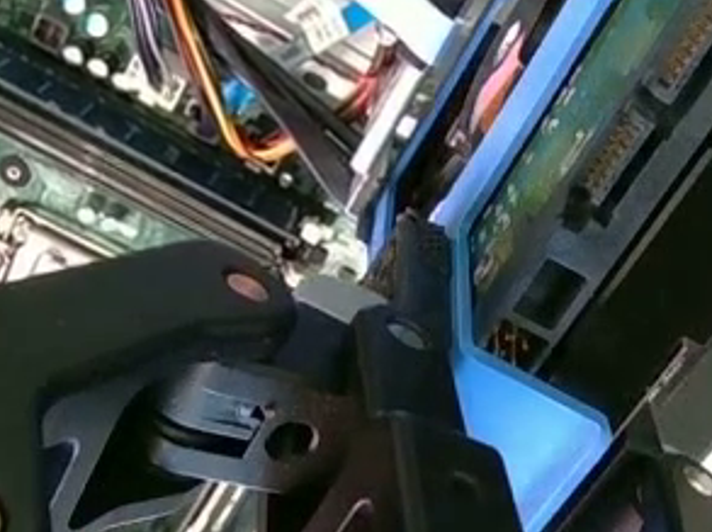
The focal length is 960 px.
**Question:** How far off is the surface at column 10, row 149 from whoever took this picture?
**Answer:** ~37.4 centimetres

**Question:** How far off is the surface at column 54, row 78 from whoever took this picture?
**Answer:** ~34.6 centimetres

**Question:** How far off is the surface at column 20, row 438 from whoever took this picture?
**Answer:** ~7.5 centimetres

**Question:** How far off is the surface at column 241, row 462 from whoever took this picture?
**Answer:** ~10.7 centimetres

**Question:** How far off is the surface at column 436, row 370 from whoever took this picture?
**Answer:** ~11.5 centimetres

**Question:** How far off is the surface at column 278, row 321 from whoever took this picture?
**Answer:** ~11.2 centimetres

